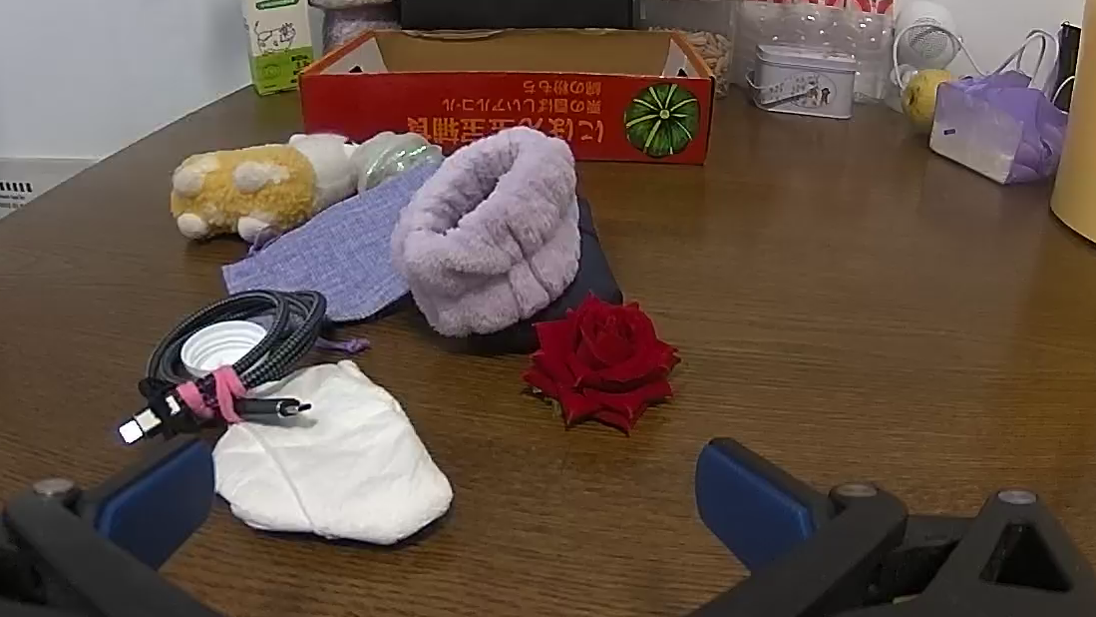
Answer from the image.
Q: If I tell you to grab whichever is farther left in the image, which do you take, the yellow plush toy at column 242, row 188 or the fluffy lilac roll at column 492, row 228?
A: the yellow plush toy
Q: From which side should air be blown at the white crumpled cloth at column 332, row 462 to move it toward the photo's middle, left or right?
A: left
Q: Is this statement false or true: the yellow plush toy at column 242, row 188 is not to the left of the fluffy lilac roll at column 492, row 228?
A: false
